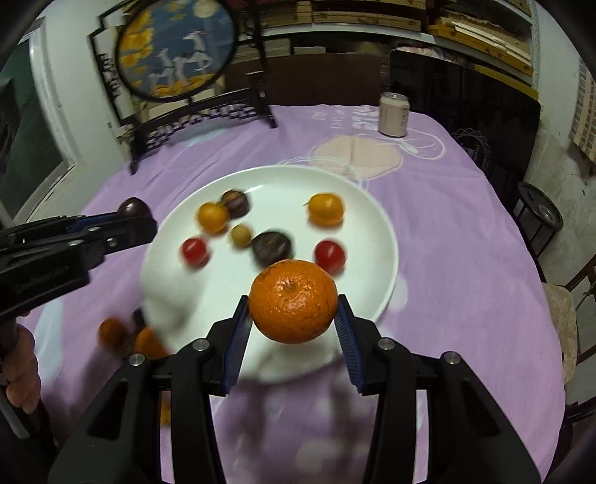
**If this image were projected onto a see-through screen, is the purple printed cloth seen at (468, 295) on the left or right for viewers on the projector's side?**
right

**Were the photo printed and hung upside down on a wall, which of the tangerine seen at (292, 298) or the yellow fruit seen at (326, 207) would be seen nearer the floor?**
the yellow fruit

